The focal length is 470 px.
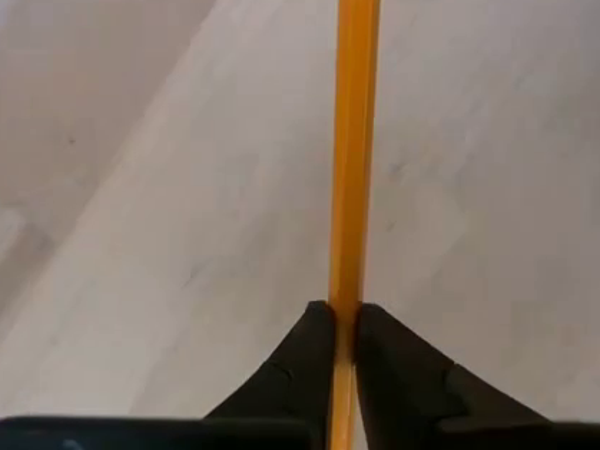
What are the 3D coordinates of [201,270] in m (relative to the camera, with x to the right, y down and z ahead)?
(-0.030, 0.014, 0.138)

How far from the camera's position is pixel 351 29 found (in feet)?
0.292

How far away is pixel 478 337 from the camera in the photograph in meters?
0.137

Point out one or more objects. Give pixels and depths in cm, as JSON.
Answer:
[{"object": "orange pencil", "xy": [352, 151], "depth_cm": 9.4}]

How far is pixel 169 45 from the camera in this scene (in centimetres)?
13.2

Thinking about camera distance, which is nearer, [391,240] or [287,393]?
[287,393]

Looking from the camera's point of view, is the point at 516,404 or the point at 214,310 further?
the point at 214,310

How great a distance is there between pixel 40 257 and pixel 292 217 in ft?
0.258

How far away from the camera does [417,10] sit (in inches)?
5.05

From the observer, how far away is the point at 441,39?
0.129 m

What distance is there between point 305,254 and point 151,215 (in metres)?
0.047

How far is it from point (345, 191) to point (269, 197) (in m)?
0.043

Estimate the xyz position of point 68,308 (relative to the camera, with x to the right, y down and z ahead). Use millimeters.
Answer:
(-72, 26, 140)

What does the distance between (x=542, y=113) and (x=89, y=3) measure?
0.130 m

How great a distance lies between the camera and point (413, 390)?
6.4 cm

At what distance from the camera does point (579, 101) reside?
0.423ft

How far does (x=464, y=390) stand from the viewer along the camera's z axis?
6.4 centimetres

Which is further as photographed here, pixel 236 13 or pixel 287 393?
pixel 236 13
